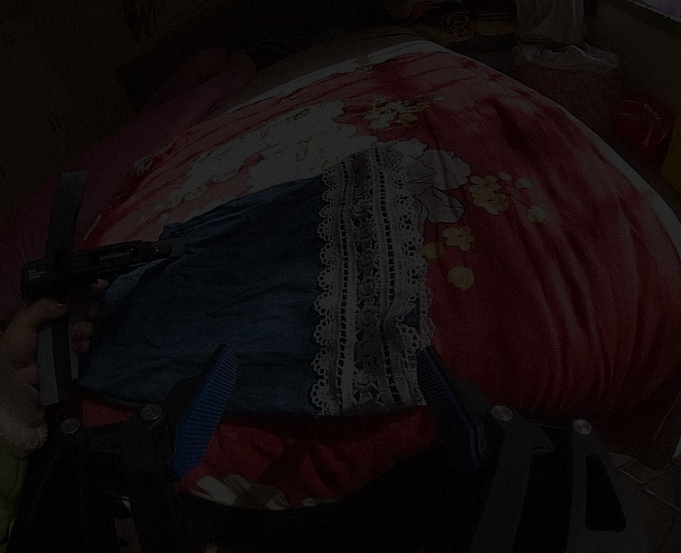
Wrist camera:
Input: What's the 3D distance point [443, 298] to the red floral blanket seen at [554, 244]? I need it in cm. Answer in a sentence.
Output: From point [443, 298] to the red floral blanket seen at [554, 244] it is 9.1 cm.
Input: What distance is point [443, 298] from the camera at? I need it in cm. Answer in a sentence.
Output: Point [443, 298] lies at roughly 17.8 cm from the camera.
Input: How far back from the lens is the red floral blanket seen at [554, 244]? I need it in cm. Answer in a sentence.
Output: The range from the camera to the red floral blanket seen at [554, 244] is 17.2 cm.
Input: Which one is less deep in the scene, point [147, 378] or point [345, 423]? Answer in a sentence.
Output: Between point [147, 378] and point [345, 423], the one more in the foreground is point [345, 423].
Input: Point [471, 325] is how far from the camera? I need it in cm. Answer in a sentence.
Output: Relative to the camera, point [471, 325] sits at a depth of 16.3 cm.
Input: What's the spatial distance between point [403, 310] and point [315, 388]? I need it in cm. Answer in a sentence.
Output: The Euclidean distance from point [403, 310] to point [315, 388] measures 6.5 cm.
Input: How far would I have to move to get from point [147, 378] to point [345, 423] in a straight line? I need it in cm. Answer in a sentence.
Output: Taking depth into account, point [147, 378] and point [345, 423] are 16.5 cm apart.
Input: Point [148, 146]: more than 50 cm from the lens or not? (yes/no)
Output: Yes.
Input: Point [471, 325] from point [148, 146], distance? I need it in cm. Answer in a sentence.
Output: The 3D distance between point [471, 325] and point [148, 146] comes to 94.1 cm.
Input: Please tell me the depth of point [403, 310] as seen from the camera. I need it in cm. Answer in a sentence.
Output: The distance between the lens and point [403, 310] is 16.5 cm.
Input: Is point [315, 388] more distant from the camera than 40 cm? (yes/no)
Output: No.
